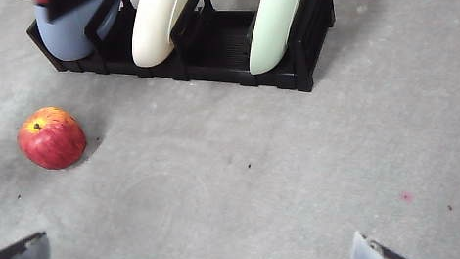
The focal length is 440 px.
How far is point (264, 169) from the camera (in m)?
0.472
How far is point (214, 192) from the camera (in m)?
0.475
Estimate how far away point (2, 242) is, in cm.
52.9
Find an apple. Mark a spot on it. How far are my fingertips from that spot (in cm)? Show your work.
Where the fingertips would meet: at (211, 243), depth ≈ 13.4 cm
Apple: at (52, 139), depth ≈ 52.0 cm
Ahead = object depth - fingertip depth = 52.0 - 13.4 = 38.6 cm
Right of the fingertips ≈ -18.7 cm
Down from the fingertips ≈ -4.8 cm
Distance = sqrt(ahead^2 + right^2 + down^2) = sqrt(38.6^2 + (-18.7)^2 + (-4.8)^2) = 43.2 cm
